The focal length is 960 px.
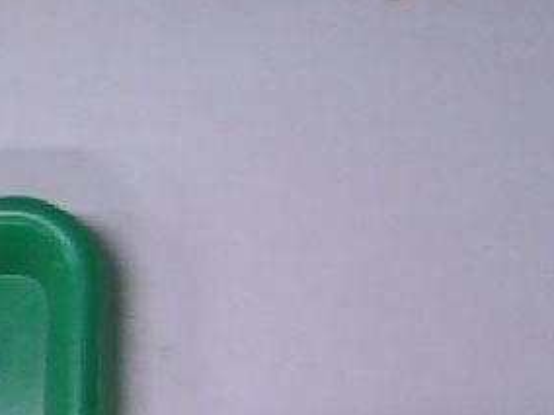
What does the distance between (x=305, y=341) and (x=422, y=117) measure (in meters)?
0.09

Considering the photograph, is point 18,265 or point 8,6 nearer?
point 18,265

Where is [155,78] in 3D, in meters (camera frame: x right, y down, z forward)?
(-0.044, -0.046, 0.347)

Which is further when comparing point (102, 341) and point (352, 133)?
point (352, 133)

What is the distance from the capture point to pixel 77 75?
34.5cm

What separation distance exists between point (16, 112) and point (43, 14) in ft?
0.13

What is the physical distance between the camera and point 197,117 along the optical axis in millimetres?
344

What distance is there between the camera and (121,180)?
1.097ft

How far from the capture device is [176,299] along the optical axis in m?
0.32

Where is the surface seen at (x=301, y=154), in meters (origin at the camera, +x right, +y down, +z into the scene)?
(0.008, -0.018, 0.342)

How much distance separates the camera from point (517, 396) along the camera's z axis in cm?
32.3

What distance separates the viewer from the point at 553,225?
13.43 inches

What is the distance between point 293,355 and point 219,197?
0.198ft

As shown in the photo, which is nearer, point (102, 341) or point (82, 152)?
point (102, 341)

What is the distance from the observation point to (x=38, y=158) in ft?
1.09

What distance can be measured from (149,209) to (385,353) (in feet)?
0.31

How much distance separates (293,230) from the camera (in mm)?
334

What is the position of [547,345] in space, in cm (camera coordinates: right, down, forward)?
(8.7, 4.6, 32.9)

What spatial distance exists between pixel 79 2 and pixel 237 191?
9.3 centimetres

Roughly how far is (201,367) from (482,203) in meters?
0.11

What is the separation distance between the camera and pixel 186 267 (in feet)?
1.07
